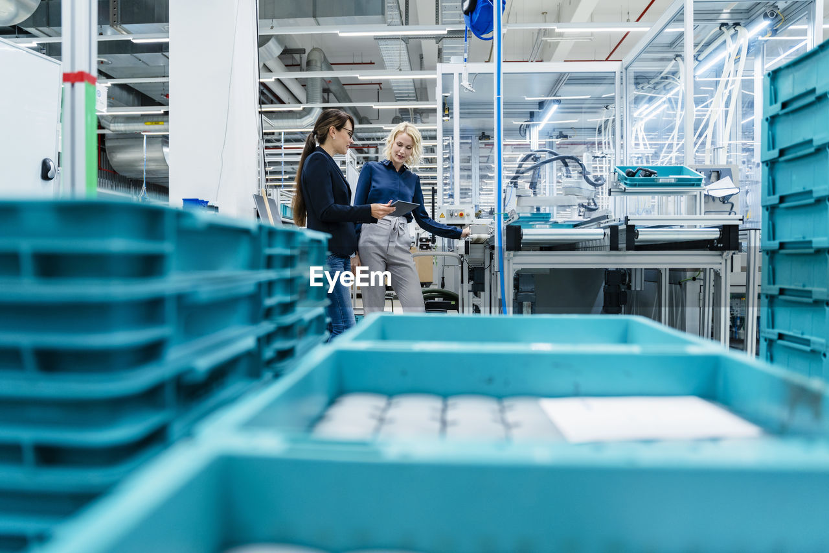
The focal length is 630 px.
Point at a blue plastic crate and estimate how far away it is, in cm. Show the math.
Pixel: (520, 330)
Opposite edges: (338, 338), (709, 343)
Apparent size = √((709 − 338)² + (343 − 338)²) = 371 px
Physical size ≈ 60.0 cm
Distance = focal length × physical size ÷ apparent size = 630 × 60.0 ÷ 371 = 101.9 cm
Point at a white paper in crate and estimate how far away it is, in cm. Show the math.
Pixel: (643, 419)
Opposite edges: (547, 414), (761, 429)
Apparent size = √((761 − 547)² + (429 − 414)²) = 215 px
Physical size ≈ 24.3 cm
Distance = focal length × physical size ÷ apparent size = 630 × 24.3 ÷ 215 = 71.2 cm
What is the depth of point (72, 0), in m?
0.99
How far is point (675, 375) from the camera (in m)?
0.78
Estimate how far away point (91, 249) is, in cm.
52.2
